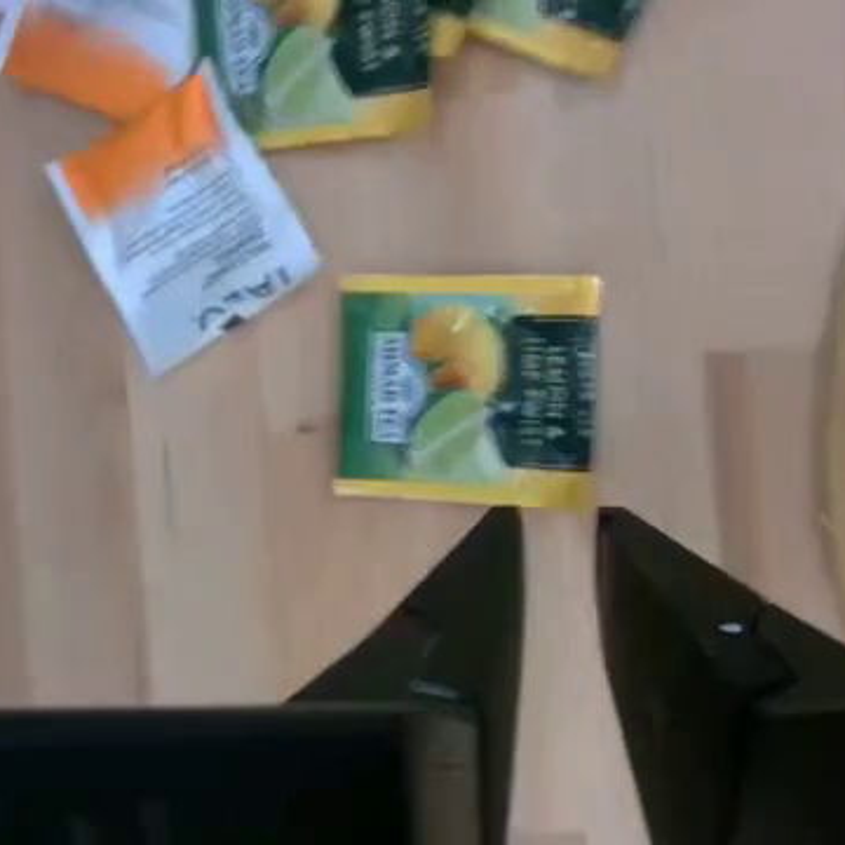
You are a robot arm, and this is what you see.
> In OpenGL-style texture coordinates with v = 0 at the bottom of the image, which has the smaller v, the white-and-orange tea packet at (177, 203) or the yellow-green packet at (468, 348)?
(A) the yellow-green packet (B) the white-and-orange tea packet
(A)
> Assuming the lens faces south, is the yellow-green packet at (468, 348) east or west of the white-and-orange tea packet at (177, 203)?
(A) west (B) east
(A)
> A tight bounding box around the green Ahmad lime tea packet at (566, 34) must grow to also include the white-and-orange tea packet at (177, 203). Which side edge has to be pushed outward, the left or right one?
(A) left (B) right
(A)
